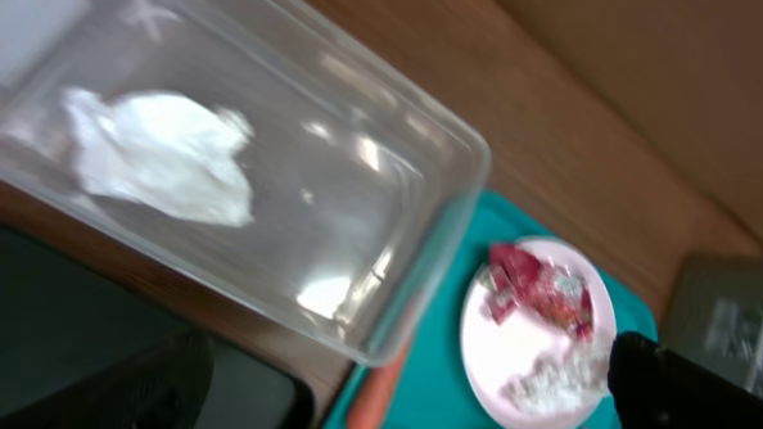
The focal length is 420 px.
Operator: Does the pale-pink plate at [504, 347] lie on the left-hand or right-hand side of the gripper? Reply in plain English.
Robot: Right, as far as I can tell.
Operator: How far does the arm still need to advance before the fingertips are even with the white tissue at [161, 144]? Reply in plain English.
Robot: Around 22.7 cm to go.
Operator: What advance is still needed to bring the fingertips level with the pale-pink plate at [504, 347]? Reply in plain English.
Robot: Approx. 23.1 cm.
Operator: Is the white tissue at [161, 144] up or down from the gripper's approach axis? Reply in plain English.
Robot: In the gripper frame, the vertical direction toward the white tissue at [161, 144] is down.
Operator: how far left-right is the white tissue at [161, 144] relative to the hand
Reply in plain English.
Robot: Best guess: 18.9 cm left.
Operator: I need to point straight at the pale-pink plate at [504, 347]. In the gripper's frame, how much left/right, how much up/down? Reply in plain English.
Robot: The gripper should go 9.0 cm right and 23.7 cm down.
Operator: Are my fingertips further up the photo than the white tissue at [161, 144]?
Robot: No.
